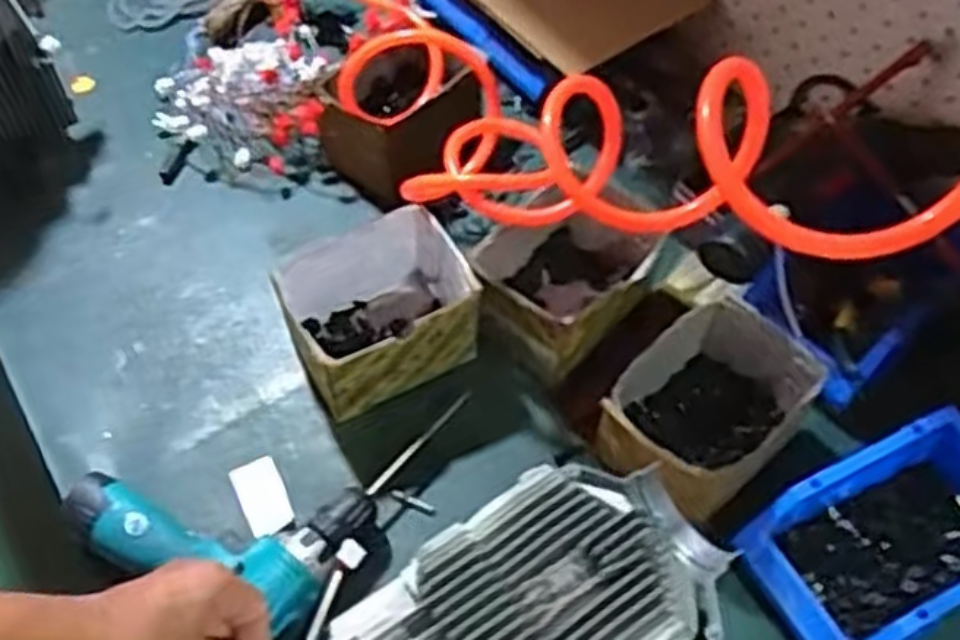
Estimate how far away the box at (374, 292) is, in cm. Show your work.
Endpoints: (297, 355), (473, 270)
Real size ≈ 16.5 cm
Size in the image = sqrt((473 - 297)^2 + (355 - 270)^2) = 195 px
Focal length ≈ 1010 px
Depth = focal length * real size / size in the image = 1010 * 16.5 / 195 = 85.5 cm
